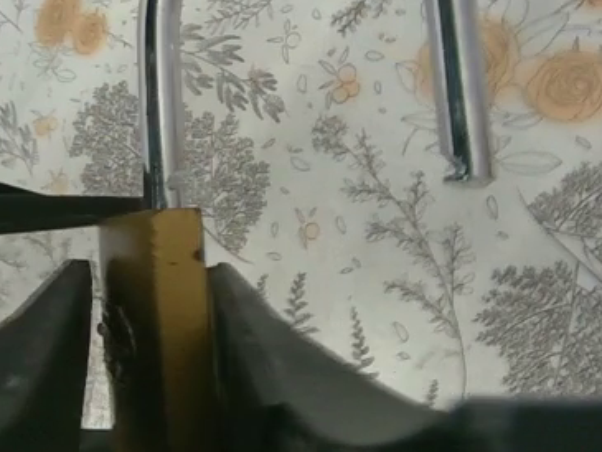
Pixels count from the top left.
Q: Checking: how far is the padlock at (164, 347) from my camera right now? [inches] No need to be exact.
A: 4in
Q: Checking: how far is point (213, 236) from my camera right now? [inches] No need to be exact.
A: 14in
Q: Checking: how far is point (27, 131) from my camera right now? [inches] No need to be exact.
A: 18in
Q: Checking: how far is point (43, 442) from my camera right now? [inches] No need to be exact.
A: 3in
Q: Checking: how far is the smooth shackle at (162, 50) from my camera right now? [inches] No need to be exact.
A: 5in
Q: Checking: how far is point (274, 363) from my camera right now? [inches] No need to be exact.
A: 4in
Q: Point (88, 145) — depth? [inches] No need to be exact.
A: 16in
Q: If I'm looking through this camera, how far away is point (48, 363)? [inches] No need to be exact.
A: 3in
